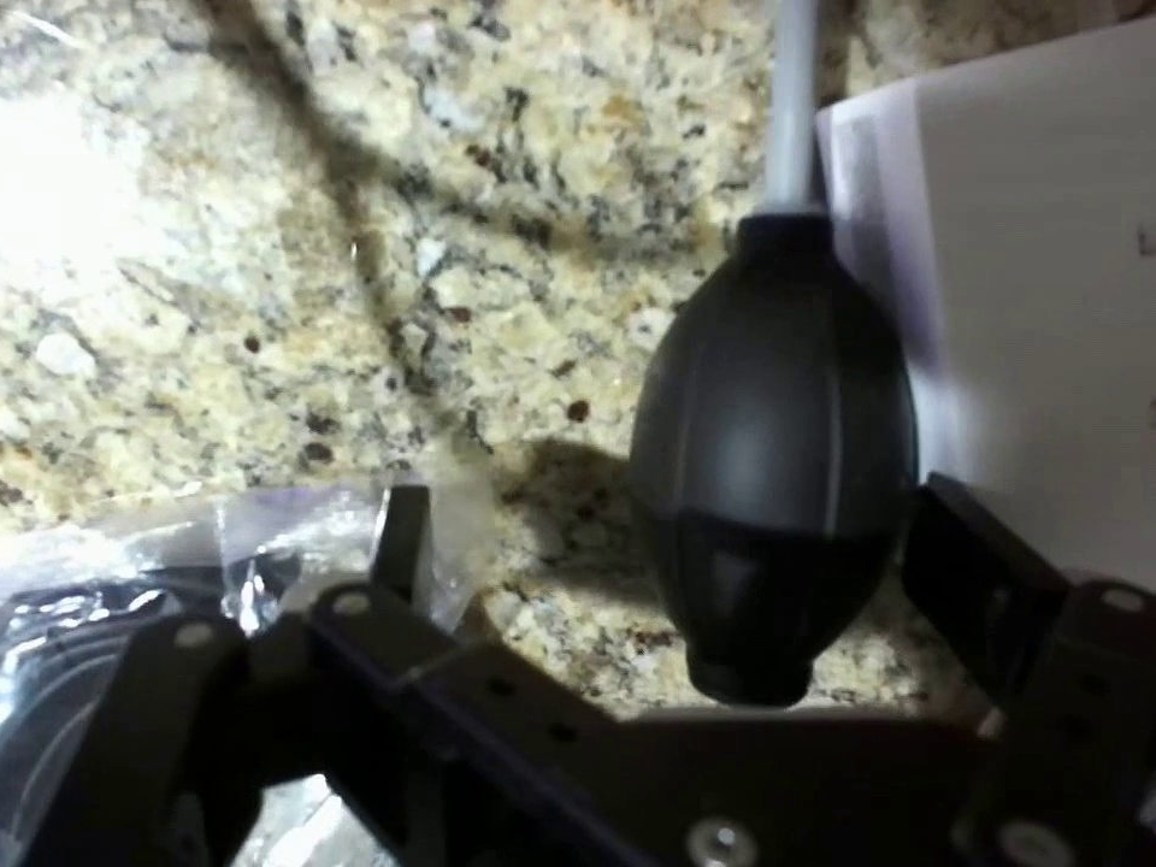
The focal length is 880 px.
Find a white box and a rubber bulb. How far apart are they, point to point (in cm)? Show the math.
White box: at (1069, 313), depth ~ 15.1 cm
Rubber bulb: at (776, 446), depth ~ 14.7 cm
Difference across the image ~ 5.6 cm
Depth difference = 15.1 - 14.7 = 0.4 cm
Distance = sqrt(difference across the image**2 + depth difference**2) = sqrt(5.6**2 + 0.4**2) = 5.6 cm
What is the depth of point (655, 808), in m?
0.072
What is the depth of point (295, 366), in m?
0.200
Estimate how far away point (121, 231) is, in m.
0.192
